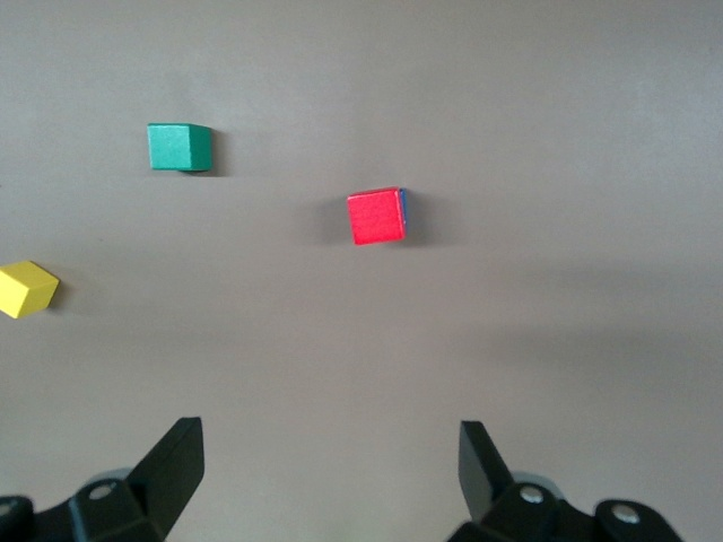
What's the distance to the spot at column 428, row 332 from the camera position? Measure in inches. 21.2 in.
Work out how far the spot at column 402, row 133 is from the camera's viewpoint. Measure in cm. Roughly 49.1 cm.
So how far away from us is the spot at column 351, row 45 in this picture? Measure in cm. It's about 47.7 cm away.
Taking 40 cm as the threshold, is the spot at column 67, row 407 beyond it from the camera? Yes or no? Yes
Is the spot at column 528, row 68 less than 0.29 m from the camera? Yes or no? No
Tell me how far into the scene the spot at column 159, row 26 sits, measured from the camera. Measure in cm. 49.6 cm or so.
